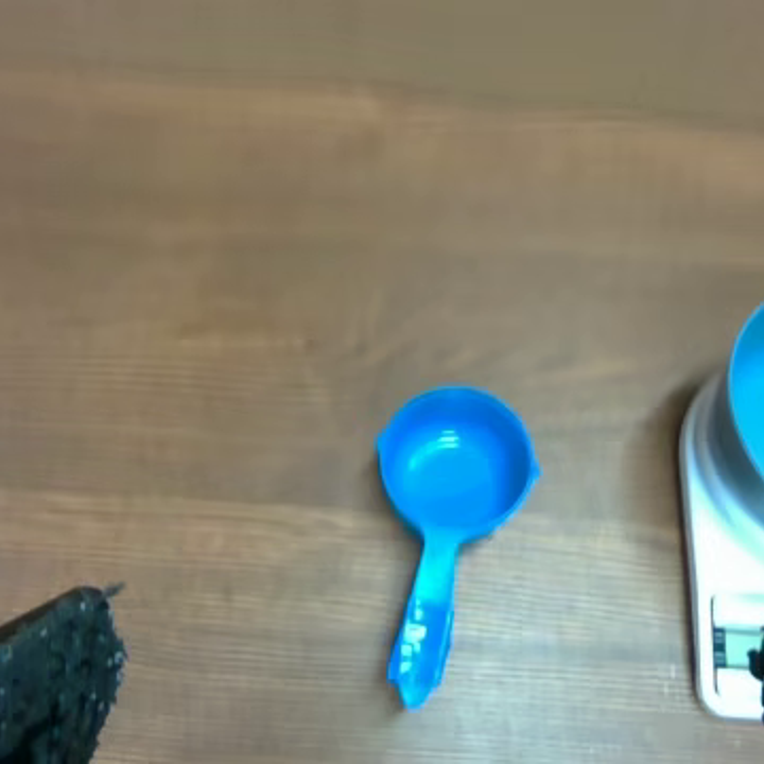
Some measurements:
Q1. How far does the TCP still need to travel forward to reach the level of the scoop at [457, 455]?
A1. 301 mm

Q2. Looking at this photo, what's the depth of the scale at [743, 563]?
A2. 401 mm

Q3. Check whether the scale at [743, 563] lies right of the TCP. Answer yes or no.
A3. yes

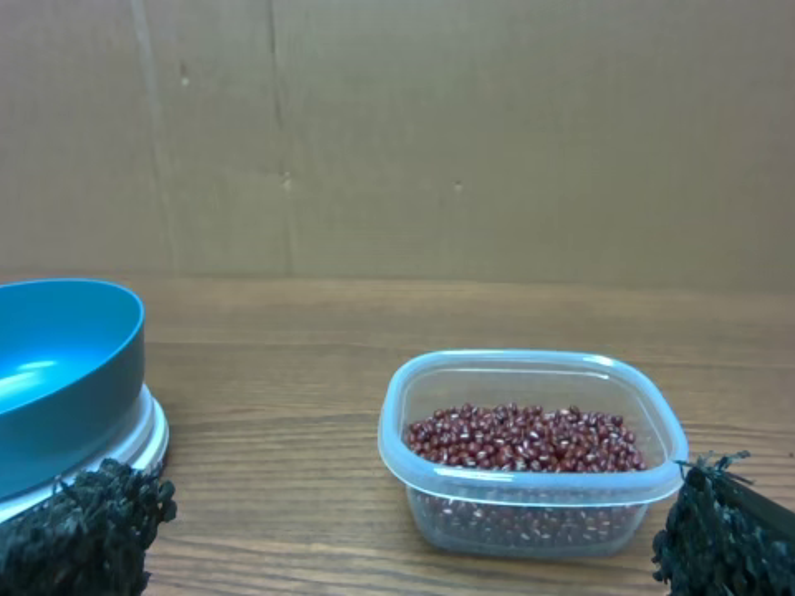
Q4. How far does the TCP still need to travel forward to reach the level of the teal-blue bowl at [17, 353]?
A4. 247 mm

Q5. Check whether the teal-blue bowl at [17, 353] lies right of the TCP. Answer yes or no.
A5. no

